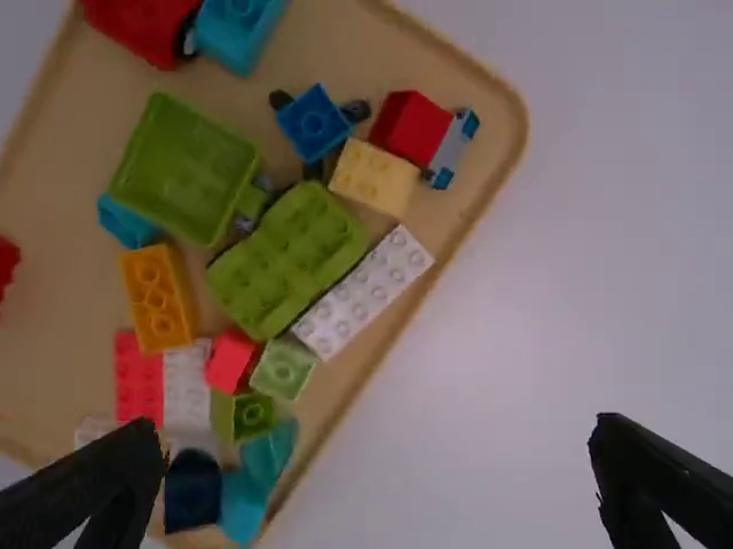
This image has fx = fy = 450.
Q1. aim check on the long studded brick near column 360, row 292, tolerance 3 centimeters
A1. no

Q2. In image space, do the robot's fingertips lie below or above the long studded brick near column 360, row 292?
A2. below

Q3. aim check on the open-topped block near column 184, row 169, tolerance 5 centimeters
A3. no

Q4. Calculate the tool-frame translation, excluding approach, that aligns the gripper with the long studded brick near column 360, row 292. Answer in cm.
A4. left by 1.1 centimeters, then down by 5.9 centimeters

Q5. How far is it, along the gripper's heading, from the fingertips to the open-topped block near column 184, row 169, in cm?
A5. 17.4 centimeters

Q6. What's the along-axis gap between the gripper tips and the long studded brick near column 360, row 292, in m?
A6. 0.179 meters

